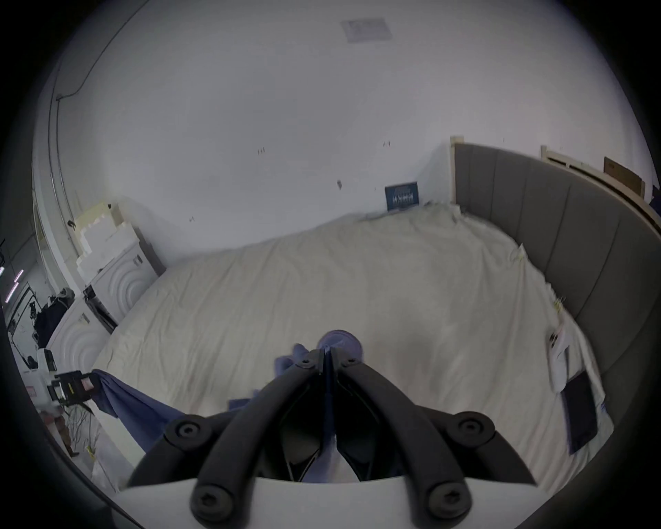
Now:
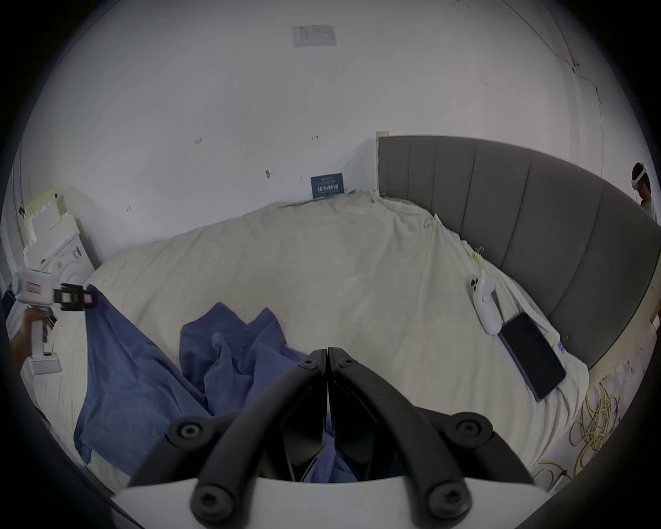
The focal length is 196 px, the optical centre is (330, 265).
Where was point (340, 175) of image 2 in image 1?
[415, 184]
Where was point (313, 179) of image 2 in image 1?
[387, 189]
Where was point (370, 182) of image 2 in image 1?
[446, 192]
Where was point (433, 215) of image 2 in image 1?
[519, 245]
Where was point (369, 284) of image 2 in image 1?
[462, 335]
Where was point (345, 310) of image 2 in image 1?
[439, 364]
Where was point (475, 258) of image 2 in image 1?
[557, 307]
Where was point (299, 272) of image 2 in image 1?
[391, 314]
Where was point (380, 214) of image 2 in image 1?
[466, 240]
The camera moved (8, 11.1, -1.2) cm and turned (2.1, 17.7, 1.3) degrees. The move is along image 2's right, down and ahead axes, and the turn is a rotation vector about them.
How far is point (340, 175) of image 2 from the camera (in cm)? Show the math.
Same point in image 1: (415, 184)
Lens distortion: too large to triangulate
Estimated depth ≈ 102.0 cm
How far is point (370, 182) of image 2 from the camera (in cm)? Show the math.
Same point in image 1: (446, 192)
Lens distortion: too large to triangulate
Estimated depth ≈ 107.5 cm
